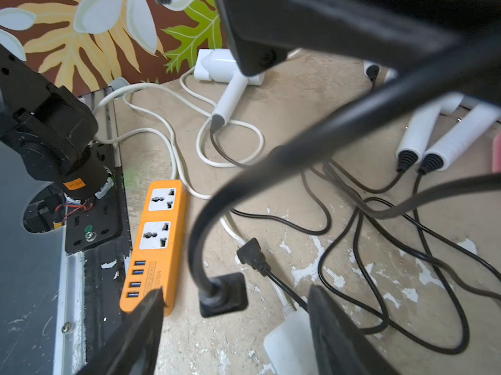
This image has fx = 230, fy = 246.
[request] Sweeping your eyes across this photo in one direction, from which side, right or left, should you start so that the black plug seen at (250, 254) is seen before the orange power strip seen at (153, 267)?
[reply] right
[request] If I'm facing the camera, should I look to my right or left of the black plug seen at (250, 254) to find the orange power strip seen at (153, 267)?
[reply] right
